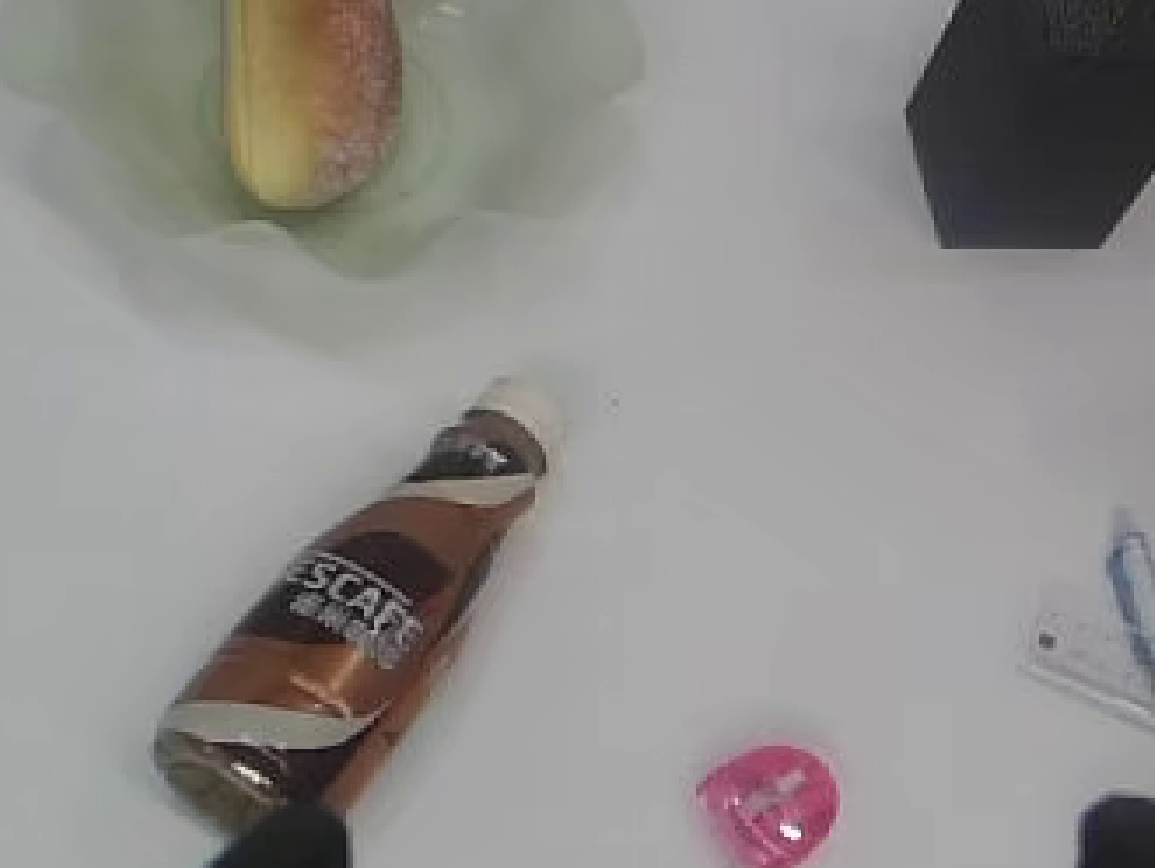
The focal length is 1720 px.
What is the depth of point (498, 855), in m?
0.521
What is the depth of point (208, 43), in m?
0.641
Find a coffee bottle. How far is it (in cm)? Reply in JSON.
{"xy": [323, 677], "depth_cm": 47.7}
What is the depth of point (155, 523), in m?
0.549
